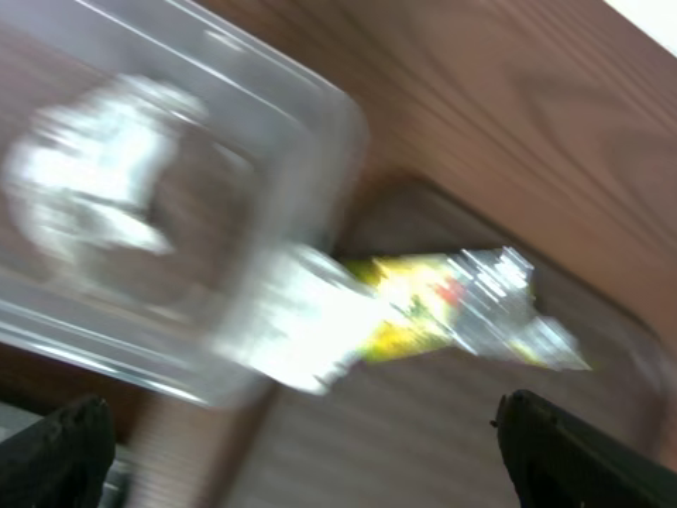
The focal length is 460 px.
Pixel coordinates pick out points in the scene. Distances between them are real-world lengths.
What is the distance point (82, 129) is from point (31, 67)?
0.039m

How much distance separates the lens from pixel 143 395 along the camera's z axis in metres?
0.240

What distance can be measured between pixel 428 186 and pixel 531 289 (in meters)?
0.109

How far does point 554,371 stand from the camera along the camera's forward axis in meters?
0.348

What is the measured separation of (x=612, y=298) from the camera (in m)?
0.369

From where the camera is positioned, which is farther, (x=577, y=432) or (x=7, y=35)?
(x=7, y=35)

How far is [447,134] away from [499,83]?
59 millimetres

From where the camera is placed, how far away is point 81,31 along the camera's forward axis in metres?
0.232

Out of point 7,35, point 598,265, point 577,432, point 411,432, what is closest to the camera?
point 577,432

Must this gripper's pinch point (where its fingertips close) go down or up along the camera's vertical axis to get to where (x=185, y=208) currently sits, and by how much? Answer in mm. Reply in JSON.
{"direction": "up", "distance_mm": 60}

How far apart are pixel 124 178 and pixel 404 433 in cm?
23.0

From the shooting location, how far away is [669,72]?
39.8 centimetres

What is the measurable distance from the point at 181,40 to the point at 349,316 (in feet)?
0.600

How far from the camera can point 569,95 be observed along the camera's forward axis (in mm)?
358

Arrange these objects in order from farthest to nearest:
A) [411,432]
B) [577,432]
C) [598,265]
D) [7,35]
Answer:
[598,265]
[411,432]
[7,35]
[577,432]

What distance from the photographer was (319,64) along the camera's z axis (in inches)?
11.20

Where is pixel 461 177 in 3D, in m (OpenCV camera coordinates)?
(0.084, -0.053, 0.321)

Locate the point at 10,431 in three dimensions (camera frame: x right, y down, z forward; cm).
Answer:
(-16.4, 8.9, 21.5)

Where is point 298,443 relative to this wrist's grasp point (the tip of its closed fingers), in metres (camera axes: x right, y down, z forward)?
(-0.016, 0.079, 0.177)

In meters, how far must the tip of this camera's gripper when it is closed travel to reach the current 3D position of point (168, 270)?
0.176

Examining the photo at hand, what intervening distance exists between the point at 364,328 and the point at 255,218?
0.293ft

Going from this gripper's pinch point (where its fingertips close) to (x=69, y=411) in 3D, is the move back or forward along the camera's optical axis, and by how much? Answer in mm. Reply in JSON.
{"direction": "back", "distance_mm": 17}

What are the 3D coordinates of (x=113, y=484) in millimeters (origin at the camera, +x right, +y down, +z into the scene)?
(-119, 122, 232)

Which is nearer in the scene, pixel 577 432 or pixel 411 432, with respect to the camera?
pixel 577 432

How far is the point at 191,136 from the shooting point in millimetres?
254

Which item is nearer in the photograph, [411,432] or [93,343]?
[93,343]

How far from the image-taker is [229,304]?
0.851 feet
